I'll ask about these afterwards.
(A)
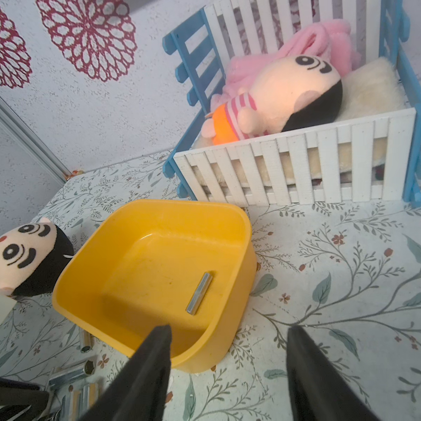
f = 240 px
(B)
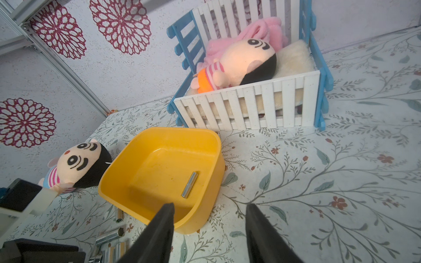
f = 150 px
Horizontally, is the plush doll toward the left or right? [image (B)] left
